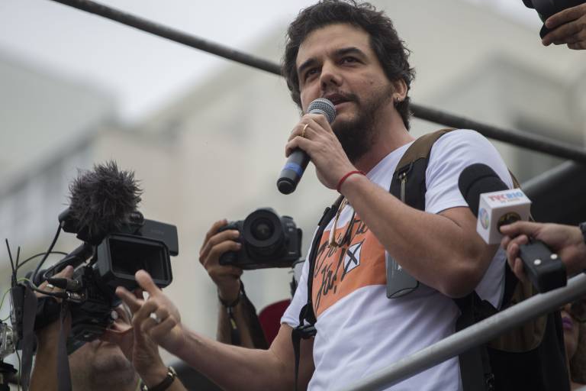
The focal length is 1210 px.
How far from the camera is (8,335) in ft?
13.5

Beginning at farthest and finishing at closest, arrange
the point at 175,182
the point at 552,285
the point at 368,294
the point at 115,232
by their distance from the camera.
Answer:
1. the point at 175,182
2. the point at 115,232
3. the point at 368,294
4. the point at 552,285

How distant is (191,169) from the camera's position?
2623cm

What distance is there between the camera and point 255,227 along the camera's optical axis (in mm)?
4683

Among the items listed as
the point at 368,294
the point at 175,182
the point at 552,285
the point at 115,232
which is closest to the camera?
the point at 552,285

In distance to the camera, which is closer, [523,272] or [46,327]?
[523,272]

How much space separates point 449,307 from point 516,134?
7.29 feet

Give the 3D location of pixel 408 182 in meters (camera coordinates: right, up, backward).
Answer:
(0.32, 0.04, -3.40)

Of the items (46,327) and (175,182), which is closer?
(46,327)

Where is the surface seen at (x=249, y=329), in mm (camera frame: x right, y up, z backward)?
(-168, -524, -4745)

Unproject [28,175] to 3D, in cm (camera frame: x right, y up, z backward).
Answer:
(-556, 43, -2560)

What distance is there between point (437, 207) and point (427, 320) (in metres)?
0.30

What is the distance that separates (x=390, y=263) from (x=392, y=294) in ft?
0.31

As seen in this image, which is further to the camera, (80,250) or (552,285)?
(80,250)

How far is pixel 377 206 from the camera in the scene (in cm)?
314

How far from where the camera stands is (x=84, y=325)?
4.15 meters

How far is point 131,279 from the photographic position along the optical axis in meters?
3.92

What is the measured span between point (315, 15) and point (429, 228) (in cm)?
133

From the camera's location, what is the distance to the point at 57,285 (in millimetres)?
4014

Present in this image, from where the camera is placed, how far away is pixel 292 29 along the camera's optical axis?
4.28 m

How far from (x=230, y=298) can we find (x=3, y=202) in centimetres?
2265

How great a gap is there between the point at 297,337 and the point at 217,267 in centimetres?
103

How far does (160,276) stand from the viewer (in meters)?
3.95
